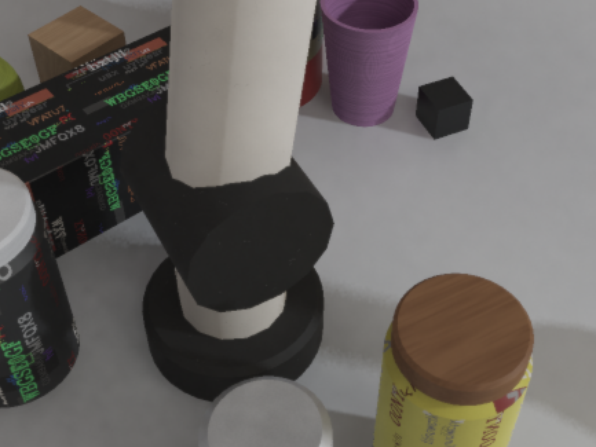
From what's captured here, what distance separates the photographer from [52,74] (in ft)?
2.245

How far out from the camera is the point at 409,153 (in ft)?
2.166

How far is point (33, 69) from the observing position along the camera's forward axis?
72.2 cm

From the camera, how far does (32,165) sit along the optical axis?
0.551 meters

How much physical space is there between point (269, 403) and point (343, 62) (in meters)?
0.318

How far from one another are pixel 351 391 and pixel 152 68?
0.816ft

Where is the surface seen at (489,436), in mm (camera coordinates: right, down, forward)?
(82, 91, 395)

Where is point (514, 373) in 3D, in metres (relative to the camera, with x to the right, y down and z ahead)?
(0.088, 0.061, 0.372)

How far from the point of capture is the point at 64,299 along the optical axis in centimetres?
51.1

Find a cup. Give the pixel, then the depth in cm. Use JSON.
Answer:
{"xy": [366, 52], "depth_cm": 61.6}

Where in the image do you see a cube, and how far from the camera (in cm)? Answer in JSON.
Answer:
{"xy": [443, 107], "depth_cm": 64.9}

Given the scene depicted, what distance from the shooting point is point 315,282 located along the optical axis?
540 mm

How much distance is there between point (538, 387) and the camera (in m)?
0.533

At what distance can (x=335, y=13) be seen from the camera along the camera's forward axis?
2.134 ft

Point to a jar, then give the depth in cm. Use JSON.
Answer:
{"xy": [448, 402], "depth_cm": 37.6}
